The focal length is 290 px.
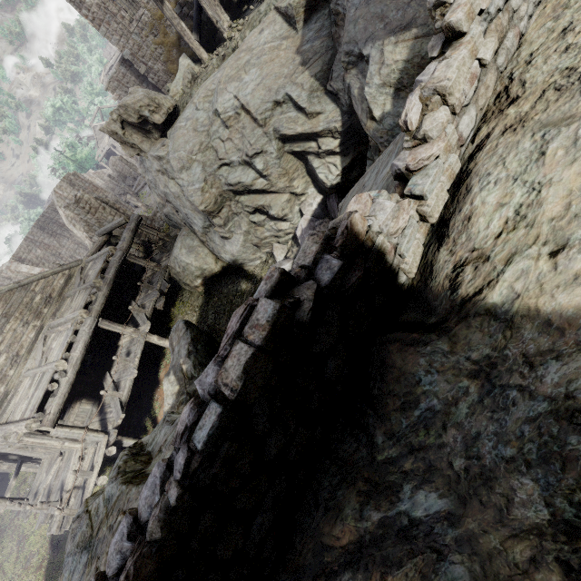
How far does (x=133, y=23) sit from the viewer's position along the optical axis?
68.3 feet

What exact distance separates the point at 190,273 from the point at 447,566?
611 inches

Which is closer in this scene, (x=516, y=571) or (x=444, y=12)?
(x=516, y=571)

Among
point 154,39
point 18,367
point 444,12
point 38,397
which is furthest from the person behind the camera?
point 154,39

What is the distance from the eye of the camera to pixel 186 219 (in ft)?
48.2

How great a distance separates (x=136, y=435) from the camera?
47.1 ft

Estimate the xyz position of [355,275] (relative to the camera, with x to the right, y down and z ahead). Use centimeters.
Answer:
(34, -8, 152)

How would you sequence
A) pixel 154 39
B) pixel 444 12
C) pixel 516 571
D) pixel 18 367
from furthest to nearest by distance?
1. pixel 154 39
2. pixel 18 367
3. pixel 444 12
4. pixel 516 571

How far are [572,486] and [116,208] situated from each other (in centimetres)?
2651

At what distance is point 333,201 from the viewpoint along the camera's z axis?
939cm

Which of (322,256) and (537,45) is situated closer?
(322,256)

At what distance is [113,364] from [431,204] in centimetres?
1670

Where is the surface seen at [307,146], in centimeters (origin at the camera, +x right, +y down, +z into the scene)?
(51, -441, 890)

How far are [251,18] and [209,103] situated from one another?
303cm

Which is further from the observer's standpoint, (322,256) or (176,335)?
(176,335)

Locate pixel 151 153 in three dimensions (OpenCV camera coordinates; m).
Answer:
(-5.94, -5.83, 12.39)

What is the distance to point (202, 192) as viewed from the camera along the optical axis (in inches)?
434

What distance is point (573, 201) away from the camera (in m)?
1.36

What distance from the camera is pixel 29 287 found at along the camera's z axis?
1373cm

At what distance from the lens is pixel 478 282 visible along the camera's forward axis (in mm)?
1504

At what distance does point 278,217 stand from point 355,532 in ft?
32.5

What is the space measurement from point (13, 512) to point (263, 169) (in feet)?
109

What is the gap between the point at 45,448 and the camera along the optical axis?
1278cm
